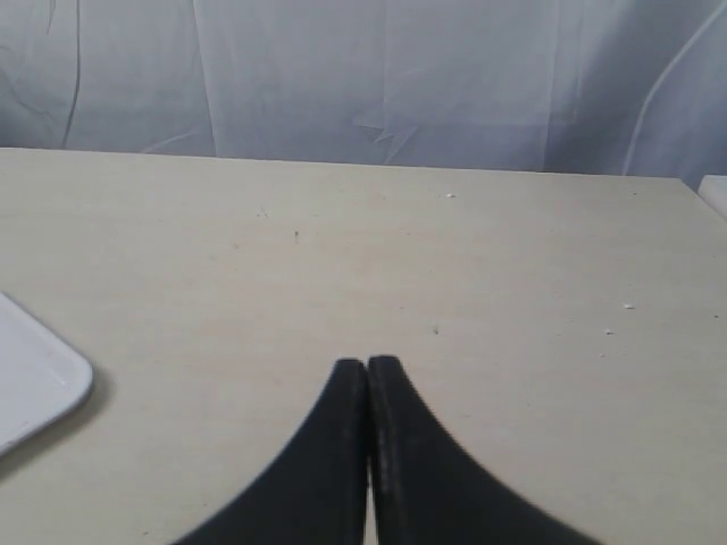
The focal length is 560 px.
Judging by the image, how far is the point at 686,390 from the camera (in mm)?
403

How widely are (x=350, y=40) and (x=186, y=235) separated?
346 mm

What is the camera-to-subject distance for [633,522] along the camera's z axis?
0.312m

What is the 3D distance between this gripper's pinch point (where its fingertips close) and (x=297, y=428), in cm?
25.5

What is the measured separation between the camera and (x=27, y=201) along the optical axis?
605 mm

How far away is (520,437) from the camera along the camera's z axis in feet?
1.176

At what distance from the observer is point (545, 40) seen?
707mm

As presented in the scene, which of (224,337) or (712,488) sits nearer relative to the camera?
(712,488)

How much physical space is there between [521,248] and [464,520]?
1.722 ft

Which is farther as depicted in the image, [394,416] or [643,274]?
[643,274]

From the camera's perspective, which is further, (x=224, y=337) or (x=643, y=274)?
(x=643, y=274)

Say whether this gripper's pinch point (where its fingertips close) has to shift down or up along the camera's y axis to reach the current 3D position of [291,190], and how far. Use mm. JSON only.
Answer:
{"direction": "up", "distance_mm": 101}

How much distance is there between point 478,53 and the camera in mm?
723

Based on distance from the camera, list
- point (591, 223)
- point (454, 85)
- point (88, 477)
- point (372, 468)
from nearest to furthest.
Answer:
point (372, 468)
point (88, 477)
point (591, 223)
point (454, 85)

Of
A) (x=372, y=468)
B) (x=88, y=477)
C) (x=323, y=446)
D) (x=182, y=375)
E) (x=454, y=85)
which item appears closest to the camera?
(x=323, y=446)

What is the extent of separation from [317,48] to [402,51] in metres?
0.111

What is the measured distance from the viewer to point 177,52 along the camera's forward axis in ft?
2.475

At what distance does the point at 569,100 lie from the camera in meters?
0.743

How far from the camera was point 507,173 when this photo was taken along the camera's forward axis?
731 mm

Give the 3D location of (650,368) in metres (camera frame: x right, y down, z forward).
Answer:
(0.215, 0.090, 0.421)

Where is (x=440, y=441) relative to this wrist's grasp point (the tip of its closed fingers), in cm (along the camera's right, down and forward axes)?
(1.0, -0.5, -3.7)

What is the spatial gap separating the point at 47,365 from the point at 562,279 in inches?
16.76

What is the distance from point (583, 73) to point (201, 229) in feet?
1.689

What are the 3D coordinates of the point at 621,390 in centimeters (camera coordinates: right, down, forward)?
(18.4, 10.1, 40.0)

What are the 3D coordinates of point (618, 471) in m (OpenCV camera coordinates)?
(0.154, 0.135, 0.340)

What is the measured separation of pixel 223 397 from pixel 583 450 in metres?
0.234

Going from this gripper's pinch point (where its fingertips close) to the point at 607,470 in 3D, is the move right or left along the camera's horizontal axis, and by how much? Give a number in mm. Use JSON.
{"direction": "right", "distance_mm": 146}
